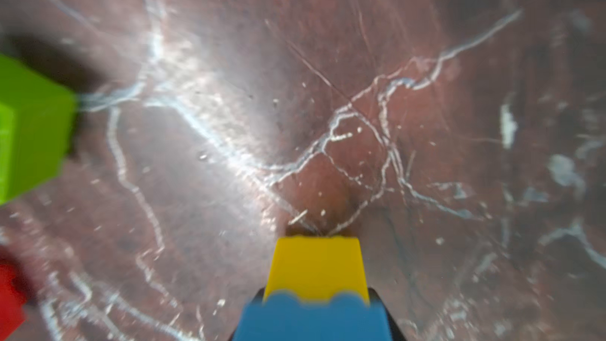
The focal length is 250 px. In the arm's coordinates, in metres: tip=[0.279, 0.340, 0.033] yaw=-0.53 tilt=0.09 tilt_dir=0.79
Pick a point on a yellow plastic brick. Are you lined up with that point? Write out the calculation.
Yellow plastic brick: at (312, 271)
Spot straight below the gripper: (316, 266)
Offset right in the picture ≈ -0.002 m
Offset up in the picture ≈ 0.016 m
Picture right, in the arm's axes = (cos(yaw), sin(yaw)) = (cos(-0.53), sin(-0.53)) = (0.863, -0.506)
Picture up, in the arm's axes = (-sin(yaw), cos(yaw)) = (0.506, 0.863)
Move = offset right · picture right + offset up · picture up = -0.002 · (0.863, -0.506) + 0.016 · (0.506, 0.863) = (0.006, 0.015) m
New position = tip + move = (0.279, 0.340) + (0.006, 0.015) = (0.285, 0.355) m
Length of the move = √(0.006² + 0.015²) = 0.016 m
Lined up (within 0.02 m)? 0.016 < 0.02, so yes
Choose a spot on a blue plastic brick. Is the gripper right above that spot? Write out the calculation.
Blue plastic brick: at (272, 336)
Spot straight below the gripper: (316, 266)
Offset right in the picture ≈ -0.012 m
Offset up in the picture ≈ 0.020 m, ignoring height (the point only appears below the landing spot because of the viewpoint)
Picture right, in the arm's axes = (cos(yaw), sin(yaw)) = (cos(-0.53), sin(-0.53)) = (0.863, -0.506)
Picture up, in the arm's axes = (-sin(yaw), cos(yaw)) = (0.506, 0.863)
Move = offset right · picture right + offset up · picture up = -0.012 · (0.863, -0.506) + 0.020 · (0.506, 0.863) = (0.000, 0.023) m
New position = tip + move = (0.279, 0.340) + (0.000, 0.023) = (0.279, 0.363) m
Length of the move = √(0.000² + 0.023²) = 0.023 m
Lined up (within 0.02 m)? 0.023 ≥ 0.02, so no
